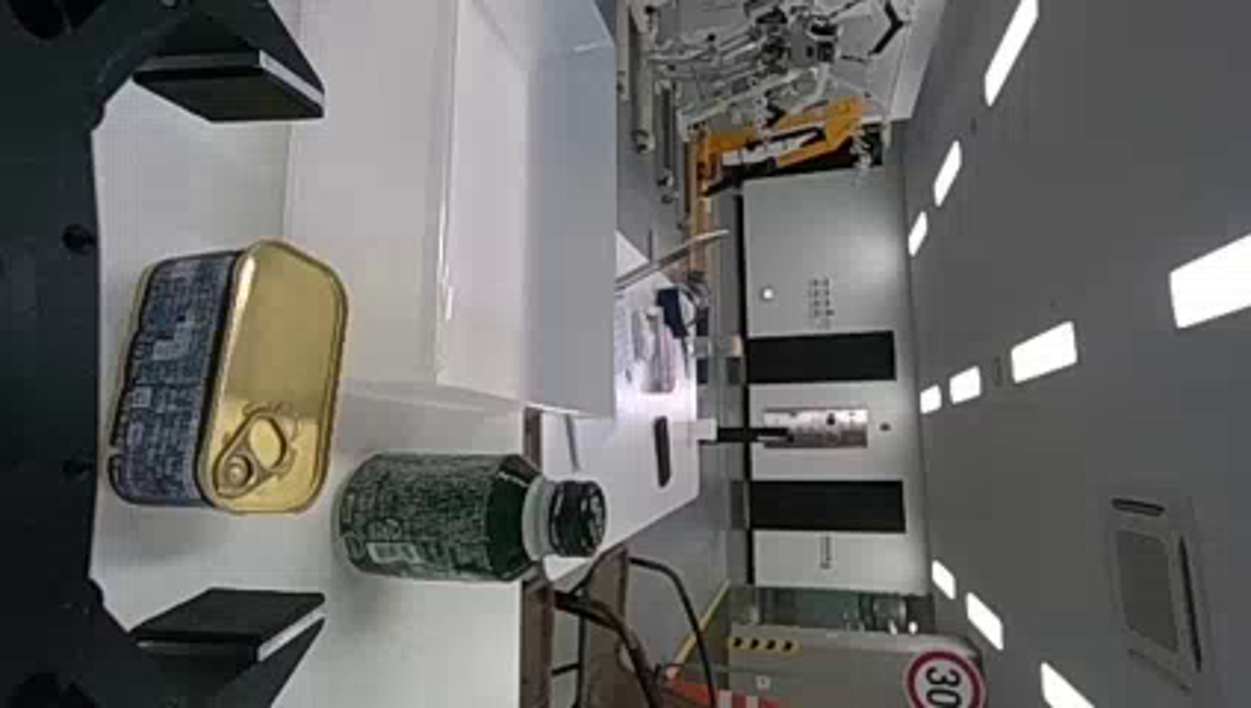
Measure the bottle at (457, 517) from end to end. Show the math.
Actual span ~ 13.7 cm
Edges: (337, 517), (603, 517)
Span in the image = 603 - 337 = 266 px
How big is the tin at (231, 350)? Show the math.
Actual span ~ 9.0 cm
Edges: (213, 506), (243, 251)
Span in the image = sqrt((243 - 213)**2 + (506 - 251)**2) = 257 px
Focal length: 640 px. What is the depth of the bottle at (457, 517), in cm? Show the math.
Distance = focal length * actual span / span in the image = 640 * 13.7 / 266 = 33.0 cm
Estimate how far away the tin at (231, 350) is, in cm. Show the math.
Distance = focal length * actual span / span in the image = 640 * 9.0 / 257 = 22.4 cm
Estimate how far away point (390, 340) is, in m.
0.276
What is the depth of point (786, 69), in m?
4.148
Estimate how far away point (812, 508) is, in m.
7.598
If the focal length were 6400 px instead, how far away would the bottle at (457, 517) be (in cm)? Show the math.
Distance = focal length * actual span / span in the image = 6400 * 13.7 / 266 = 329.6 cm
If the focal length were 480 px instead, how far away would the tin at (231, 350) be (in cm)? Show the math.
Distance = focal length * actual span / span in the image = 480 * 9.0 / 257 = 16.8 cm
